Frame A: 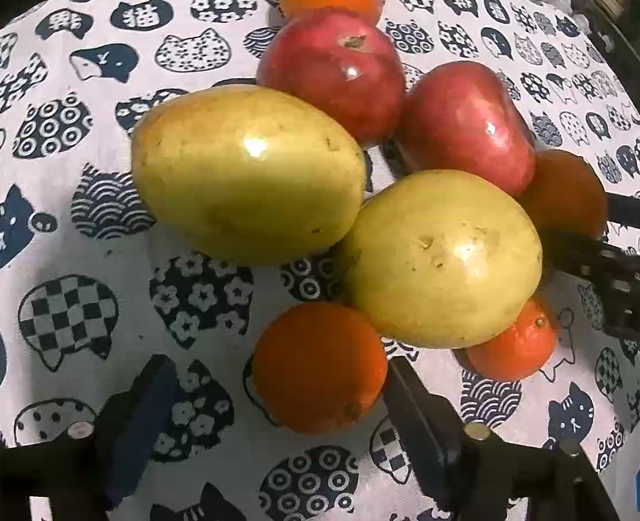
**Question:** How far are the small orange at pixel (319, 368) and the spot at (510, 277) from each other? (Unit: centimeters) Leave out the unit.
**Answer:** 6.7

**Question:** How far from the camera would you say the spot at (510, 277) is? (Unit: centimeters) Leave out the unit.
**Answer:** 10.3

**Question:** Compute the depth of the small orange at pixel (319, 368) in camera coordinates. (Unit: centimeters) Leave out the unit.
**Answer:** 9.7

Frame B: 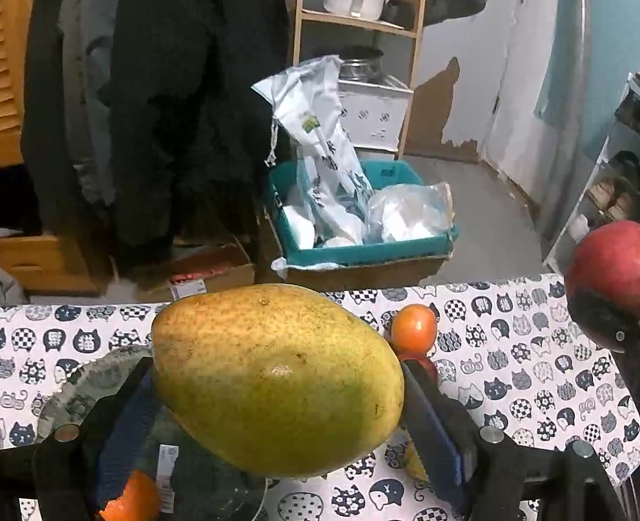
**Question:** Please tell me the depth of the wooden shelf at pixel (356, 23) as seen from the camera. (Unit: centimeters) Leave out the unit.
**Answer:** 66.1

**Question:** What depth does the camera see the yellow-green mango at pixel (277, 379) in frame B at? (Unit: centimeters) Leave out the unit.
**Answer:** 8.3

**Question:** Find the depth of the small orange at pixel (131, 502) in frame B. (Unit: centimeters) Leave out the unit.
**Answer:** 21.6

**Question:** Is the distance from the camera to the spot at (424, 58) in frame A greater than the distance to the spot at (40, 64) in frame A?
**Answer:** Yes.

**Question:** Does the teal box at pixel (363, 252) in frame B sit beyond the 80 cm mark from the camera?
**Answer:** No.

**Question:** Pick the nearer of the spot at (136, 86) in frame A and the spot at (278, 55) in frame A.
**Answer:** spot at (278, 55) in frame A

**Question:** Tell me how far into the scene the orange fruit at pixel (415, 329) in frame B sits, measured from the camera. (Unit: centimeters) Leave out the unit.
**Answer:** 40.3

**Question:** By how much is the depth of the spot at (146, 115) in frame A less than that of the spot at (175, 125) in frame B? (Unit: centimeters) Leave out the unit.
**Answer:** 40.2

